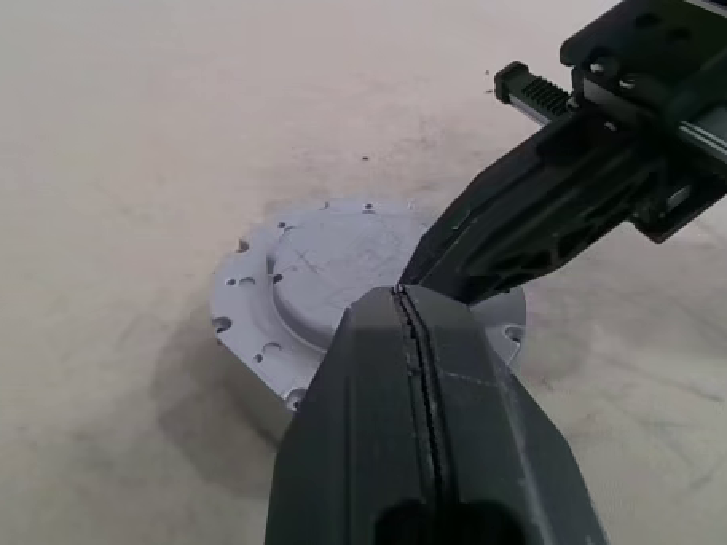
Depth check: which is nearer the camera, the point at (576, 238) or the point at (112, 394)?
the point at (576, 238)
Please identify which of the point at (659, 0) and the point at (338, 233) is nearest the camera.
the point at (659, 0)
How far does the point at (613, 472) lie from the point of view of this shot?
approx. 17.1 cm
